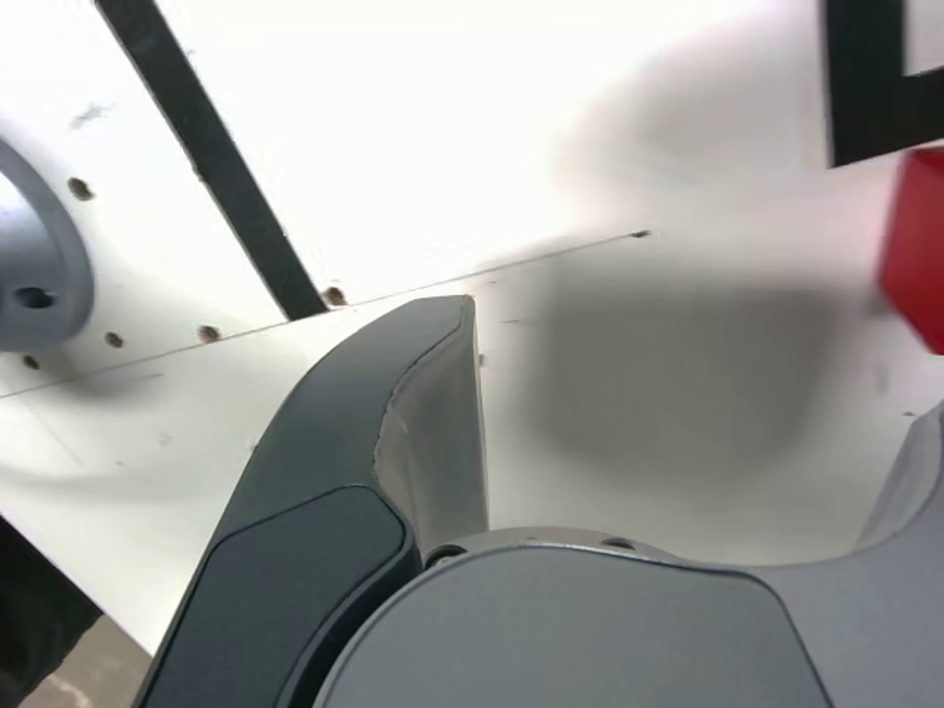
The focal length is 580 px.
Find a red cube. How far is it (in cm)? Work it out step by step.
Pixel: (918, 266)
Endpoints: (910, 151), (910, 325)
Apparent span = 325 - 151 = 174 px
Real span ≈ 4.7 cm
Distance = focal length · real span / apparent span = 580 · 4.7 / 174 = 15.7 cm
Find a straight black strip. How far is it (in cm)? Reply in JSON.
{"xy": [223, 164], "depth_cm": 19.6}
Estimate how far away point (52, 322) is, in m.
0.236
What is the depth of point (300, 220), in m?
0.202
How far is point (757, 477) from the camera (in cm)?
22.2
